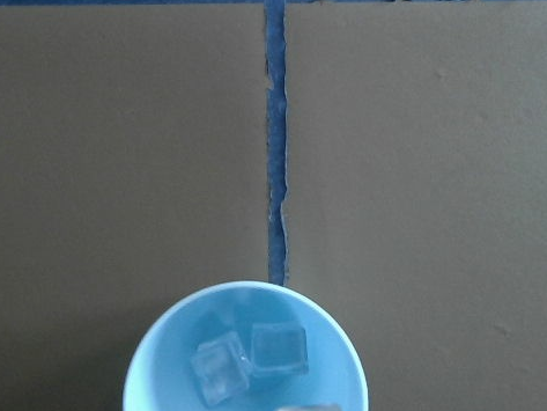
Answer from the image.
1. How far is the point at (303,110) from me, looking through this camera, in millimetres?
Approximately 257 millimetres.
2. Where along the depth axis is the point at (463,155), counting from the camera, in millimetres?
The camera is 259 millimetres from the point at (463,155).
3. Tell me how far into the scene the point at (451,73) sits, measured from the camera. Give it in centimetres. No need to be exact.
It's roughly 26 centimetres from the lens.
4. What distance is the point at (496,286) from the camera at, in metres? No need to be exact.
Roughly 0.26 metres from the viewpoint.
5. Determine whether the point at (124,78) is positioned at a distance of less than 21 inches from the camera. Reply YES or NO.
YES
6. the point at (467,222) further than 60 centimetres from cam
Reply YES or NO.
NO
